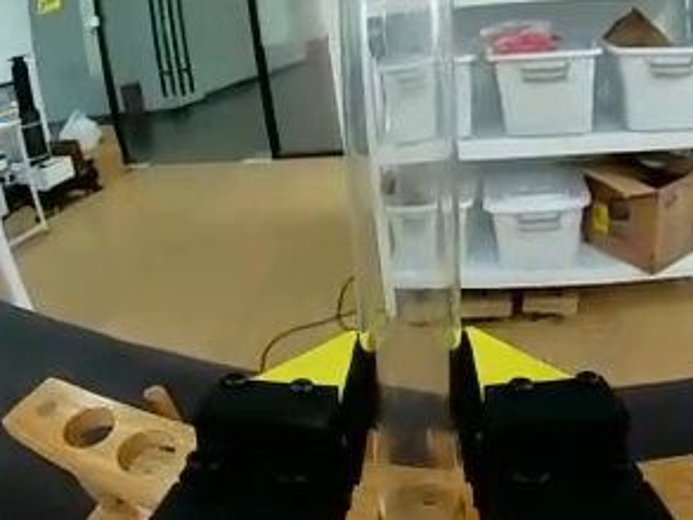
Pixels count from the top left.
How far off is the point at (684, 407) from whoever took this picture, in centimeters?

21.1 cm

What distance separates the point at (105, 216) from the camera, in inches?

120.3 in

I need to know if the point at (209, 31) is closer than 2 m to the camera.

Nope

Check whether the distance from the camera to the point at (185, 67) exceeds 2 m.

Yep

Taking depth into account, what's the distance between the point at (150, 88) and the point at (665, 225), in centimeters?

379.5 cm

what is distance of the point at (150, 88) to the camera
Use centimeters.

372.3 cm

